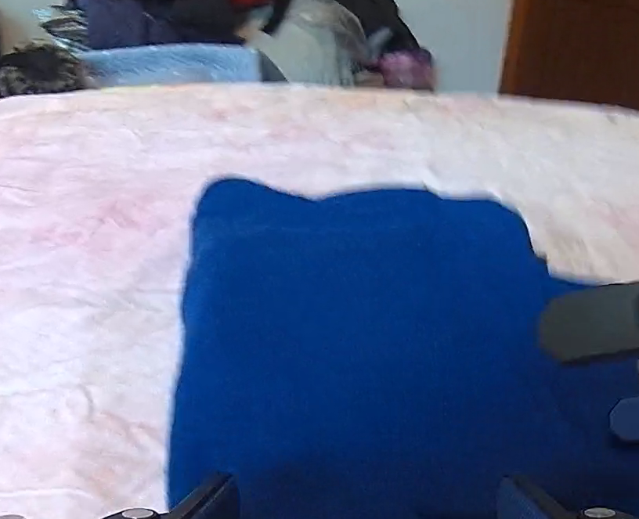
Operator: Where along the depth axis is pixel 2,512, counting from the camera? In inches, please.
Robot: 7.6 in
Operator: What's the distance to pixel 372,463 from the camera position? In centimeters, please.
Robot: 19.5 cm
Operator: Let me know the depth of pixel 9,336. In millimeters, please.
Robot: 286 mm
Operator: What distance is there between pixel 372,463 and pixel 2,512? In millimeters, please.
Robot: 148 mm
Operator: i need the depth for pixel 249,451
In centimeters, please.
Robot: 19.6 cm
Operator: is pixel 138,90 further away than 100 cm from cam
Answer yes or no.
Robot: no
